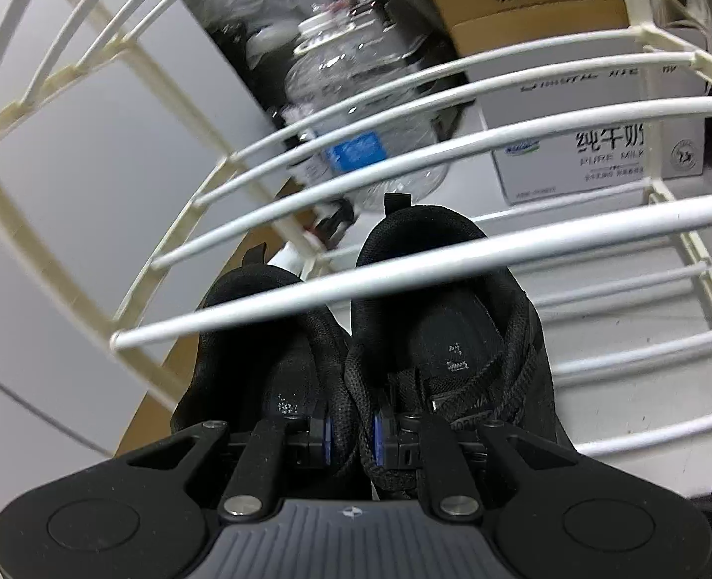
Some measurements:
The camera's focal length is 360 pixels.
The distance between the camera and the spot at pixel (x=272, y=11) comes out to 439 mm.
The z-distance from the camera to the milk carton box located at (x=605, y=148) is 294 mm.
Along the camera's viewing axis, the cardboard box located at (x=530, y=19) is 350 mm out.
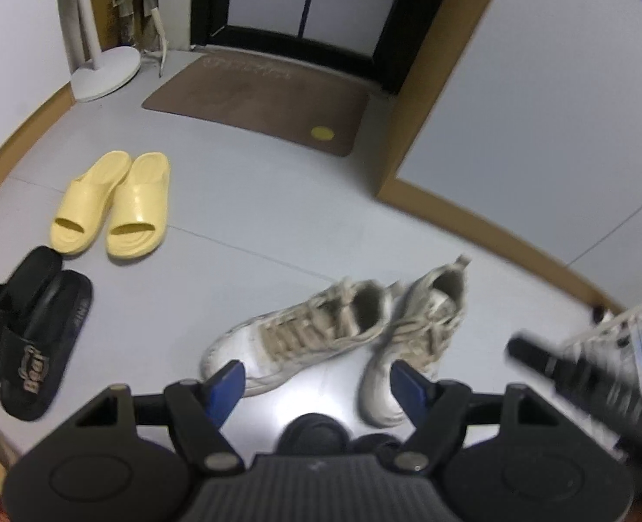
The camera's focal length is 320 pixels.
The distance between the camera and the black-framed door located at (x=301, y=22) comes out to 790 mm.
The z-distance from the camera to the spot at pixel (x=172, y=149) is 634 mm.
Along the camera's viewing axis, the spot at pixel (x=471, y=384) is 507 mm out.
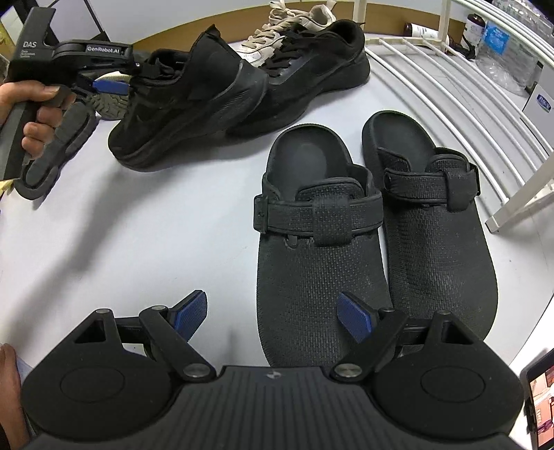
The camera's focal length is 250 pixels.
The distance between the camera and the black sneaker located at (x=187, y=104) comes out to 222 mm.
The z-distance from the camera to the spot at pixel (x=477, y=200) is 250 mm.
Along the camera's viewing axis, the spot at pixel (x=363, y=144) is 292 mm out.
